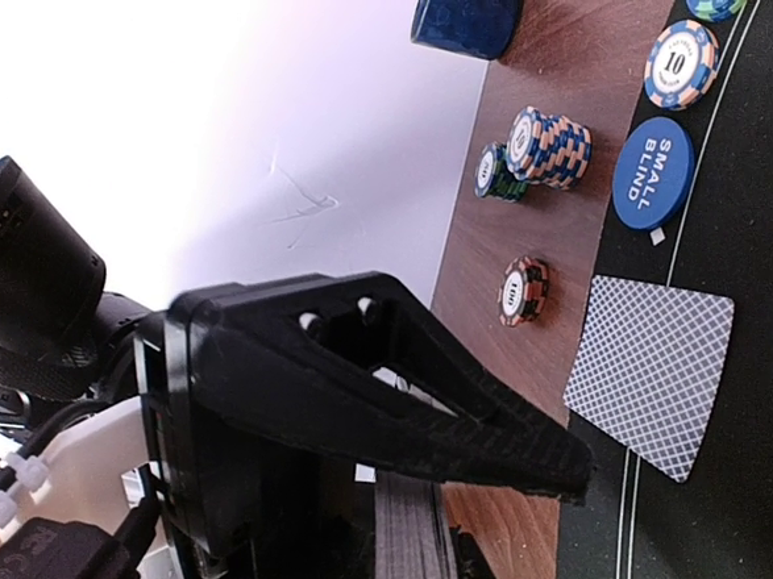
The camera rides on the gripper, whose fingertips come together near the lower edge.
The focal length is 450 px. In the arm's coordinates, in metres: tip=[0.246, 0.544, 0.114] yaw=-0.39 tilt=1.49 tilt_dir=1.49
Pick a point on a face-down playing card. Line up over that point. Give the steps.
Face-down playing card: pixel (651, 355)
Where the gripper would land: (700, 540)
Gap right in the image ~ 0.012 m, ignoring height (the point only appears left of the landing spot because of the viewpoint)
Gap up in the image ~ 0.069 m
Image right, in the arm's axes = (cos(yaw), sin(yaw)) = (cos(-0.39), sin(-0.39)) = (0.925, -0.380)
Image up, in the arm's axes = (-sin(yaw), cos(yaw)) = (0.380, 0.925)
Move = gap right * image right + gap up * image up = 0.012 * (0.925, -0.380) + 0.069 * (0.380, 0.925) = (0.037, 0.059) m
Target = tip + move = (0.246, 0.544) + (0.037, 0.059) = (0.283, 0.603) m
Length of the move = sqrt(0.037**2 + 0.059**2) = 0.070 m
Already lined up (within 0.02 m)? 0.070 >= 0.02, so no
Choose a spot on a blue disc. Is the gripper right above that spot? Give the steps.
Blue disc: pixel (653, 171)
Where the gripper would land: (700, 540)
Gap right in the image ~ 0.063 m, ignoring height (the point only appears left of the landing spot because of the viewpoint)
Gap up in the image ~ 0.121 m
Image right, in the arm's axes = (cos(yaw), sin(yaw)) = (cos(-0.39), sin(-0.39)) = (0.925, -0.380)
Image up, in the arm's axes = (-sin(yaw), cos(yaw)) = (0.380, 0.925)
Move = gap right * image right + gap up * image up = 0.063 * (0.925, -0.380) + 0.121 * (0.380, 0.925) = (0.104, 0.088) m
Target = tip + move = (0.246, 0.544) + (0.104, 0.088) = (0.350, 0.632) m
Length of the move = sqrt(0.104**2 + 0.088**2) = 0.136 m
Lined up (within 0.02 m)? 0.136 >= 0.02, so no
